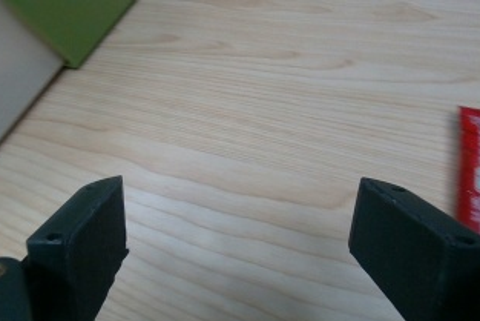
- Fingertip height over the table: 3.5 cm.
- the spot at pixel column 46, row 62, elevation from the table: 1.7 cm.
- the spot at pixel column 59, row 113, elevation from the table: 0.0 cm.
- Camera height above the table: 13.1 cm.
